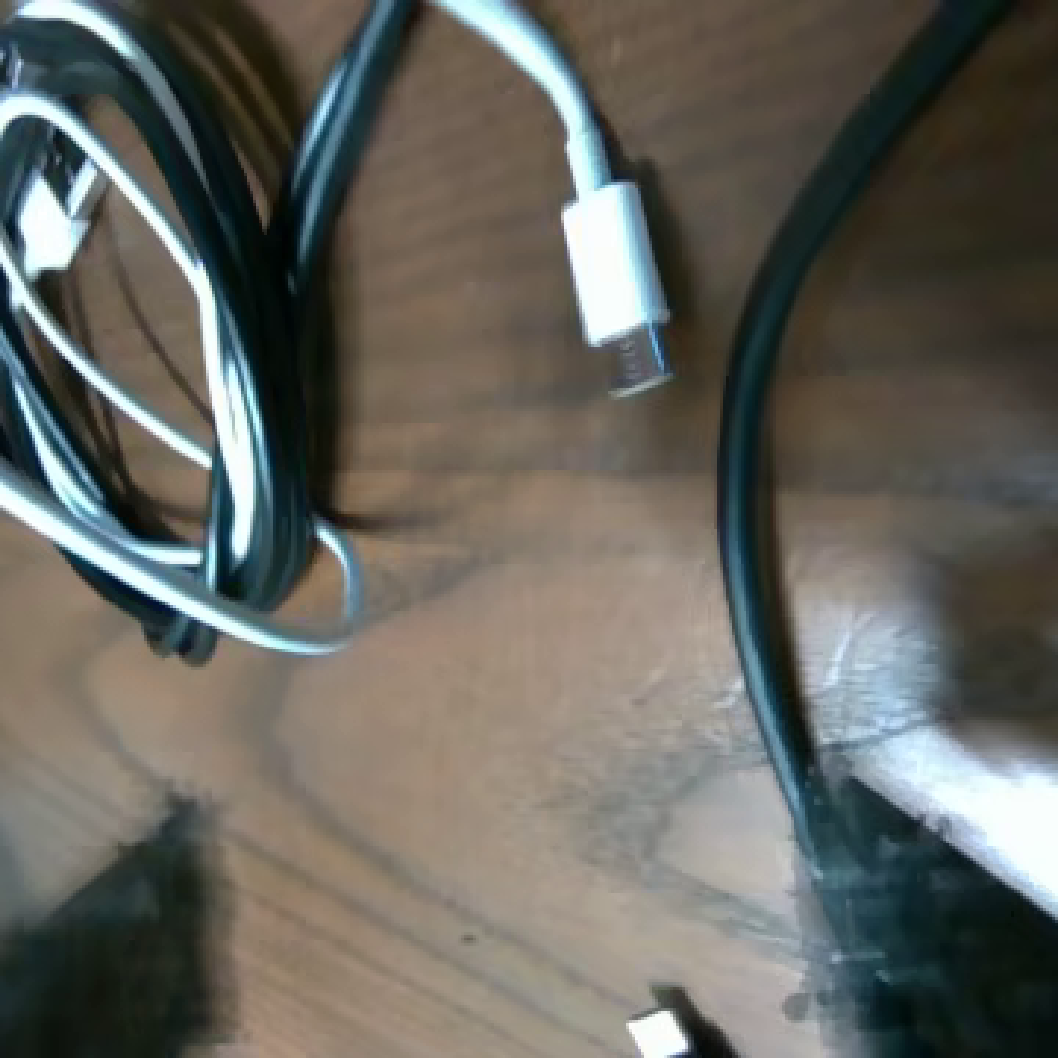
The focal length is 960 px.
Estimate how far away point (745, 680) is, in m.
0.118
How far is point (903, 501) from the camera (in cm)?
10.1
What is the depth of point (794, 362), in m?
0.105
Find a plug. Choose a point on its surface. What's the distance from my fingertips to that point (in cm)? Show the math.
Where the fingertips would meet: pixel (482, 874), depth ≈ 9.5 cm
Plug: pixel (606, 233), depth ≈ 11.2 cm
Ahead = object depth - fingertip depth = 11.2 - 9.5 = 1.7 cm
Right of the fingertips ≈ 1.4 cm
Down from the fingertips ≈ -6.9 cm
Straight-line distance = sqrt(ahead^2 + right^2 + down^2) = sqrt(1.7^2 + 1.4^2 + (-6.9)^2) = 7.2 cm
